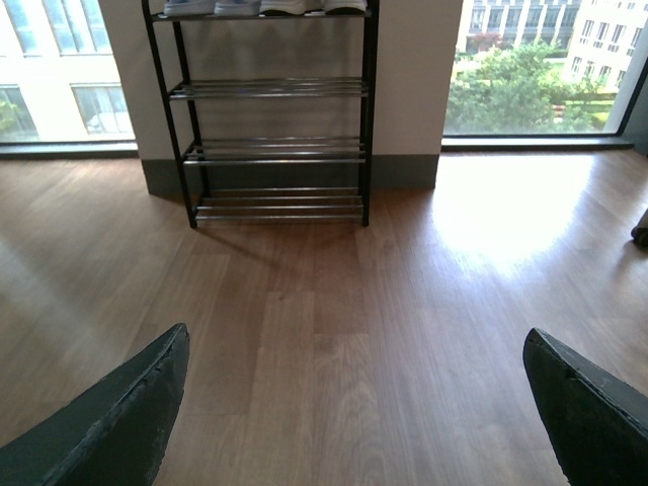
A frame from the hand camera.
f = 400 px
Find the distance between the point at (9, 316) and the point at (350, 263). (in centimeters) Digits only. -> 77.7
depth of the point at (81, 263)
(in centimeters) Digits only. -> 103.3
Which sits closer to the camera, the point at (149, 209) or the point at (479, 251), in this frame? -> point at (479, 251)
Say the depth of the point at (9, 316). (in centimeters) Digits only. -> 86.9
Find the distance between the point at (19, 430) and the camera. (in centimeters) Digits only. -> 64.5
What's the camera's distance to the point at (350, 263)? (in centimeters) Digits only. -> 103.1
